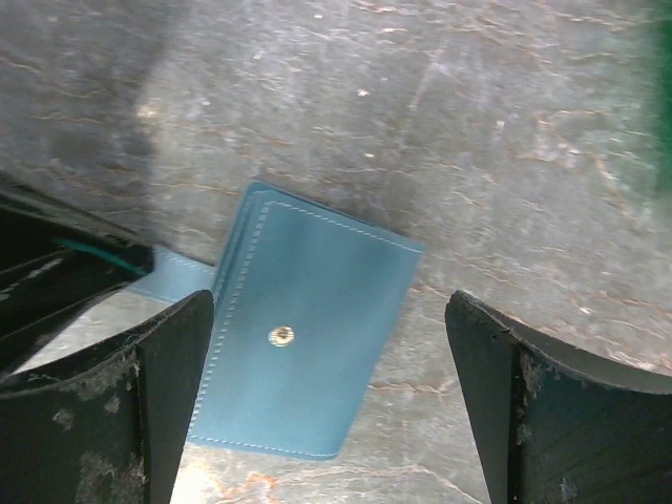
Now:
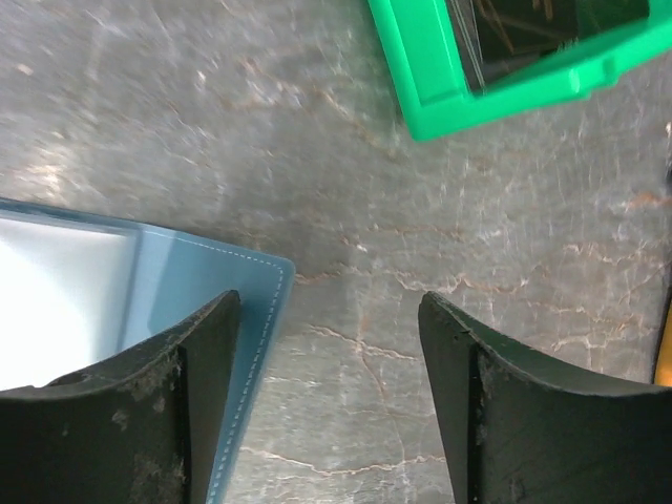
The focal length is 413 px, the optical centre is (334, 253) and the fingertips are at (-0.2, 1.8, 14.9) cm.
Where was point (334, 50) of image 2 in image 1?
[618, 119]
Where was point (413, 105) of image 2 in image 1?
out of view
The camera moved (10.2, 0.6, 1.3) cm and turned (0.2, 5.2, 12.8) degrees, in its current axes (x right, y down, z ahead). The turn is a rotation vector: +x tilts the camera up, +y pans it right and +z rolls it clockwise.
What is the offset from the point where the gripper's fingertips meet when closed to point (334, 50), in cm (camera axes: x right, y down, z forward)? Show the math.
Match in image 1: (618, 119)
Lens distortion: small
Without the rotation = (618, 119) rotated by (-0.2, -5.2, -12.8) degrees = (532, 75)
Parallax in x = 532 - 334 = 198 px
Pixels from centre = 532 - 334 = 198 px
Depth = (focal length * move right - pixels from centre * move ahead) / parallax = (413 * 10.2 - 198 * 1.3) / 198 = (4212.6 - 257.4) / 198 = 3955.2 / 198 = 20.0 cm
Right of the camera = (x - centre x) * depth / focal length = (334 - 334) * 20.0 / 413 = 0.0 cm
Down from the camera = (y - centre y) * depth / focal length = (50 - 253) * 20.0 / 413 = -9.8 cm
Offset = (right, down, depth) - fingertips = (0.0, -9.8, 20.0) - (-0.2, 1.8, 14.9) = (0.2, -11.6, 5.1) cm
If I closed now, would that point be between the fingertips? no
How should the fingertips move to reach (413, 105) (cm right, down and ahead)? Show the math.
Match in image 1: out of view, so can't triangulate
Depth by eye ≈ 17.7 cm
Right of the camera = (x - centre x) * depth / focal length = (413 - 334) * 17.7 / 413 = 3.4 cm
Down from the camera = (y - centre y) * depth / focal length = (105 - 253) * 17.7 / 413 = -6.3 cm
Offset = (right, down, depth) - fingertips = (3.4, -6.3, 17.7) - (-0.2, 1.8, 14.9) = (3.6, -8.1, 2.8) cm
If I closed now, would that point be between the fingertips? no
